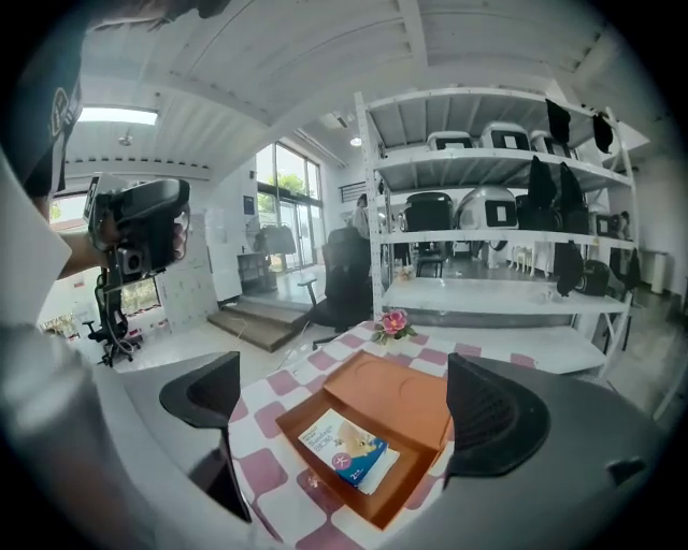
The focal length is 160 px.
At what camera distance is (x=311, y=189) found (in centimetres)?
575.7

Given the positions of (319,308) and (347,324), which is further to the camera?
(319,308)

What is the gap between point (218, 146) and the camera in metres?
1.880

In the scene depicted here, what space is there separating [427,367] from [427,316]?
3.922 feet

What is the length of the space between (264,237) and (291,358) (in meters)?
3.159

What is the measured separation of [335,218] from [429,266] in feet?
14.910

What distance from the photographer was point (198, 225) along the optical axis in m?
2.158

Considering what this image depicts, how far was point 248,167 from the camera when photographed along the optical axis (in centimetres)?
324.0

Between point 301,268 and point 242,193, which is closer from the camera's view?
point 242,193

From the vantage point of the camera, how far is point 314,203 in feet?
19.580

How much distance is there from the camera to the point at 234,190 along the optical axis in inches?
118.04

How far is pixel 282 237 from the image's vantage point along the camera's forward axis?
417.8 centimetres

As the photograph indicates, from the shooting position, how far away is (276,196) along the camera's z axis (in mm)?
4327

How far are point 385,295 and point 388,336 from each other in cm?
56.9

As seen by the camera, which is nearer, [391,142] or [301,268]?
[391,142]

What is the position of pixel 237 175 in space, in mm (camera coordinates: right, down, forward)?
(-2422, -2285, 2999)

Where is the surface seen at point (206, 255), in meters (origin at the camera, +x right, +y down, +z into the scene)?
(-2.339, -0.346, 2.316)
